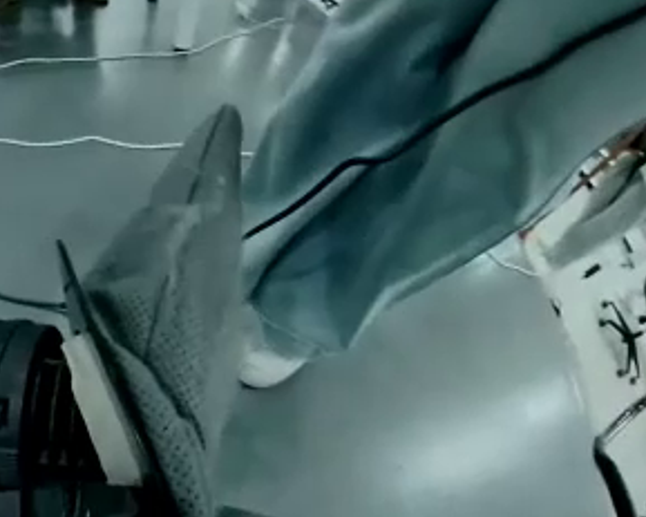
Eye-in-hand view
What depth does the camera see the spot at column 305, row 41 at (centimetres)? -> 160.7 centimetres from the camera.
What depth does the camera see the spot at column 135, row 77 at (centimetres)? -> 89.5 centimetres from the camera.
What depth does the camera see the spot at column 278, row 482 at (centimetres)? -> 44.6 centimetres from the camera.
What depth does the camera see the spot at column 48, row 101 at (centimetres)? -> 69.0 centimetres from the camera.
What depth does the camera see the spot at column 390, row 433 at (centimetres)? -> 59.8 centimetres from the camera.
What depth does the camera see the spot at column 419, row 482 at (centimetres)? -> 57.5 centimetres from the camera.
